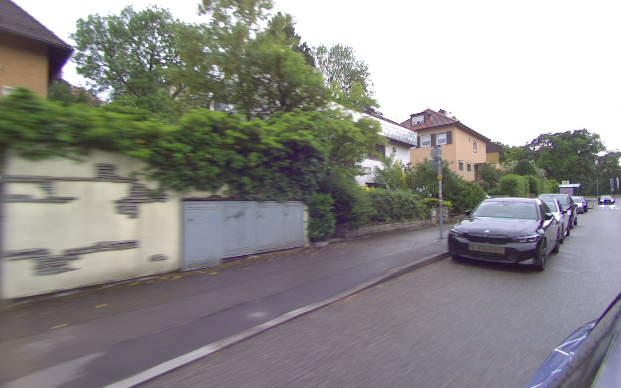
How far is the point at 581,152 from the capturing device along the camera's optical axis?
79669mm

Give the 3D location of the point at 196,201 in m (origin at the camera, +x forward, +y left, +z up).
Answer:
(6.24, 2.23, -0.13)

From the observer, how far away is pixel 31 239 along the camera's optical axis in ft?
14.5

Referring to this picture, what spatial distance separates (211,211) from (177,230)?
29.2 inches

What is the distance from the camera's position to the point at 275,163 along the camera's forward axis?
292 inches

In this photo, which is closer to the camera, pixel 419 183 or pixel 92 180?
pixel 92 180

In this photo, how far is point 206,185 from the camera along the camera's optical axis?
6.39 m

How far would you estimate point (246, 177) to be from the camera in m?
6.83

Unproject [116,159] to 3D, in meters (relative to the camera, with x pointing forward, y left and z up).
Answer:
(5.25, 3.20, 0.55)

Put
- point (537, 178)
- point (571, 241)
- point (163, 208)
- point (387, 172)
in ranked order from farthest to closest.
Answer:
point (537, 178)
point (387, 172)
point (571, 241)
point (163, 208)

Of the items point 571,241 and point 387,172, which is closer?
point 571,241

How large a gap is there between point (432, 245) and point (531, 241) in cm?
255

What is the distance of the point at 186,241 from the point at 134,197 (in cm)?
121

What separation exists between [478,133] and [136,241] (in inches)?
1636

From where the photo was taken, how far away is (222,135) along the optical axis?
22.3 ft

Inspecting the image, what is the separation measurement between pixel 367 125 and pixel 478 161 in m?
33.6

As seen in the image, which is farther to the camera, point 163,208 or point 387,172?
point 387,172

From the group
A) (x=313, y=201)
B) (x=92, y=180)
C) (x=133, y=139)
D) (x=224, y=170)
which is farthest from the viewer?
(x=313, y=201)

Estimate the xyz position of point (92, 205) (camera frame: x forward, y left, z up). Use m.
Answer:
(4.99, 3.40, -0.17)

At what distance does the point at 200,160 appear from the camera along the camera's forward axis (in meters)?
6.30

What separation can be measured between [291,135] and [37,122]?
4.43 meters

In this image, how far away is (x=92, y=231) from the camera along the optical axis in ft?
16.3

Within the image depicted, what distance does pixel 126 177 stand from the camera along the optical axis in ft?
17.5
